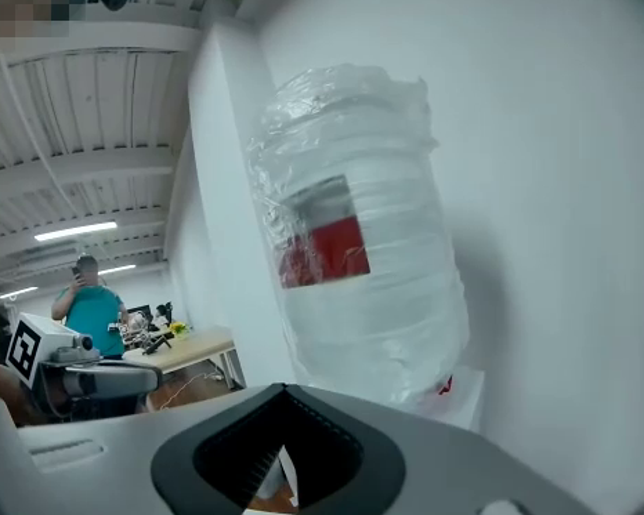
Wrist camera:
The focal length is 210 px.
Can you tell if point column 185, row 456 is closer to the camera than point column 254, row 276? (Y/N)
Y.

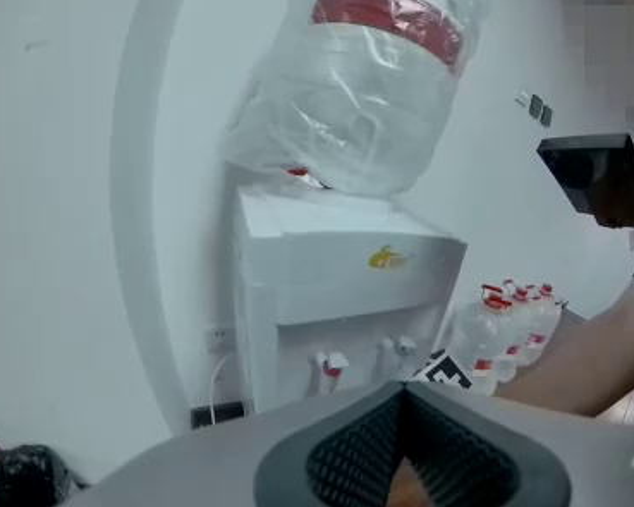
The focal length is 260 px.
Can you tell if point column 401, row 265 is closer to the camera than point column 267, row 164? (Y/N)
Y.

